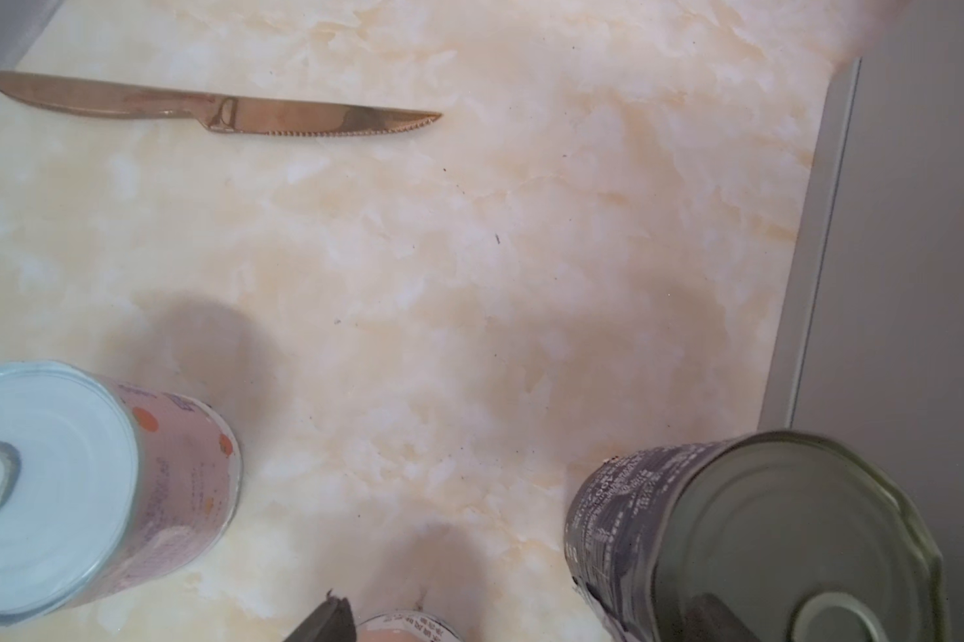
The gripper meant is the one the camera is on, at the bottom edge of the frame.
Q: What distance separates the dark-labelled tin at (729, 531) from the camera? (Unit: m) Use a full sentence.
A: The distance from the camera to the dark-labelled tin at (729, 531) is 0.097m.
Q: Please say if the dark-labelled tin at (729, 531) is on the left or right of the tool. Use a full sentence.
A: From the hand's current position, the dark-labelled tin at (729, 531) is to the right.
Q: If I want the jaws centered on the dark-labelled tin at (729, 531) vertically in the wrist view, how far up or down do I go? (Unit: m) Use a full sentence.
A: Seen from the wrist camera, the dark-labelled tin at (729, 531) sits off the gripper axis vertically, at 0.015m up.
